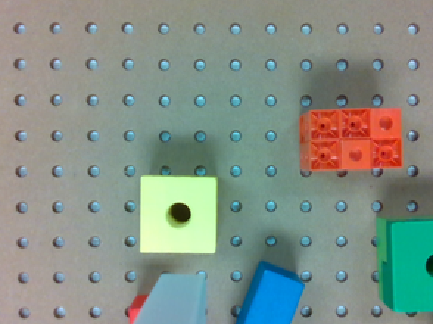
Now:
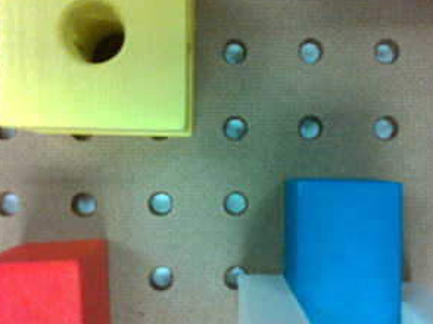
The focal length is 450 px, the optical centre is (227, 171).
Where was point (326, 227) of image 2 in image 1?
[273, 293]
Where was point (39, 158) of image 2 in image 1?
[146, 255]
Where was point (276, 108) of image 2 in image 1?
[255, 232]
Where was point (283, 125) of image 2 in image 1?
[258, 240]
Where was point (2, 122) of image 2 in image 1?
[142, 250]
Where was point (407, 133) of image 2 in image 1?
[315, 243]
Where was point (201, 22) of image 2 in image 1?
[220, 193]
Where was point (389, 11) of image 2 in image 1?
[306, 188]
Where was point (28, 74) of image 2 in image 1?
[153, 232]
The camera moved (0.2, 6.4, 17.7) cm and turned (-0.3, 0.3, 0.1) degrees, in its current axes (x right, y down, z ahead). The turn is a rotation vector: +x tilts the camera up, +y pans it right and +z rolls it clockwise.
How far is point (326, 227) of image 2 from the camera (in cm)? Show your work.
Same point in image 1: (273, 293)
Lens distortion: small
Corrected for the turn = (273, 293) rotated by (0.3, -0.3, -0.1) degrees = (271, 290)
Disparity in y = 290 - 227 = 63 px
Pixels from centre = 290 - 171 = 119 px
Depth = (focal length * move down - pixels from centre * move ahead) / disparity = (450 * 6.4 - 119 * 17.7) / 63 = (2880 - 2106.3) / 63 = 773.7 / 63 = 12.3 cm
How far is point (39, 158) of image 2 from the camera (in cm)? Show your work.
Same point in image 1: (146, 255)
Lens distortion: small
Corrected for the turn = (146, 255) rotated by (0.3, -0.3, -0.1) degrees = (144, 253)
Disparity in x = 144 - 39 = 105 px
Pixels from centre = 144 - 227 = -83 px
Depth = (focal length * move right - pixels from centre * move ahead) / disparity = (450 * 0.2 - (-83) * 17.7) / 105 = (90 - (-1469.1)) / 105 = 1559.1 / 105 = 14.8 cm
